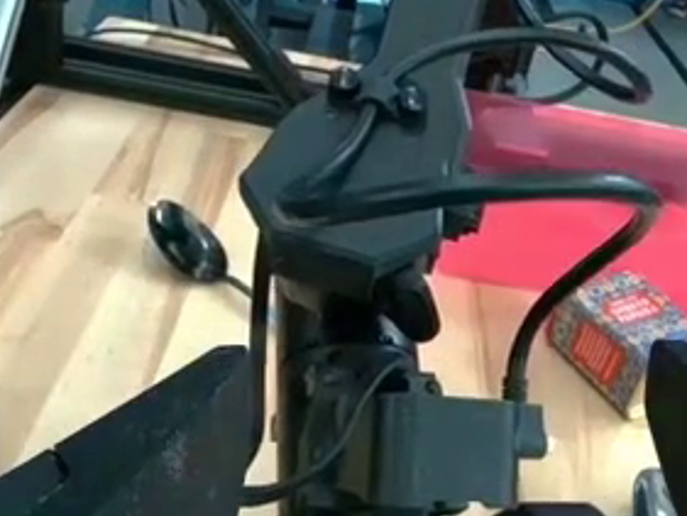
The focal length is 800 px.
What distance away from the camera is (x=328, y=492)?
0.26 metres

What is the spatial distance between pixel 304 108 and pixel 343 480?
119 millimetres

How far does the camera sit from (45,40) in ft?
2.17

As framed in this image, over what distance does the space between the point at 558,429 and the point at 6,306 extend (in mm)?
316

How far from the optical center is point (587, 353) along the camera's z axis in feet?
1.55

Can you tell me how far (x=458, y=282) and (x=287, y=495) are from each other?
1.029ft

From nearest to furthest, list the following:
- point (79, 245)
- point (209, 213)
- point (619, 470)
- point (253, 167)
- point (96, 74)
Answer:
point (253, 167), point (619, 470), point (79, 245), point (209, 213), point (96, 74)

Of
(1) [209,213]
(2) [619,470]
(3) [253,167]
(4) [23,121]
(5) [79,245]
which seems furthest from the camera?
(4) [23,121]

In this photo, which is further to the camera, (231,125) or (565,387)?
(231,125)

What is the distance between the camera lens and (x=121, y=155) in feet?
2.00

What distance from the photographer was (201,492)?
85 millimetres

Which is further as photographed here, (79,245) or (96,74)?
(96,74)

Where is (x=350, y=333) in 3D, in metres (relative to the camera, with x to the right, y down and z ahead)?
(0.003, 0.026, 0.275)

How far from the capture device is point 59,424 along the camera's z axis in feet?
1.28

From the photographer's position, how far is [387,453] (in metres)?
0.23

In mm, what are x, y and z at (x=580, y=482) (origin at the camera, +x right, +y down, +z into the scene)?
(126, 119, 414)

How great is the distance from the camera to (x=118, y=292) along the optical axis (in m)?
0.48

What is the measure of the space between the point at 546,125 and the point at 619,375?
0.28 meters

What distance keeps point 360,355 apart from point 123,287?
25.7cm

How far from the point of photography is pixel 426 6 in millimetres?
307

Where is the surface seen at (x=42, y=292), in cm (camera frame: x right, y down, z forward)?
(-17.2, 2.0, 46.8)

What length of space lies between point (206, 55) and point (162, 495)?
737 mm

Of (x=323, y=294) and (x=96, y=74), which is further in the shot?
(x=96, y=74)
